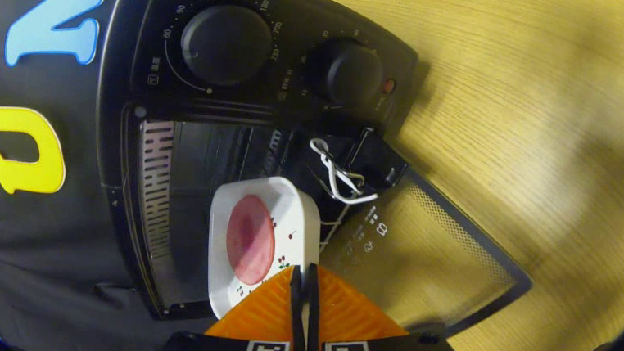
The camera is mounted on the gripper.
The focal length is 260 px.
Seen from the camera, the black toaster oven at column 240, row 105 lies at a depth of 116 millimeters.
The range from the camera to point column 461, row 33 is 140 millimeters.
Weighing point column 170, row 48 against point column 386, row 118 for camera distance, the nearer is point column 170, row 48.
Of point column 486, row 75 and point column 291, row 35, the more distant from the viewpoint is point column 486, row 75.
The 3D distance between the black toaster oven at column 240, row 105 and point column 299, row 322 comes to 112 millimeters.
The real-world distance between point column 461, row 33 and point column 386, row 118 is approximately 98 millimeters.
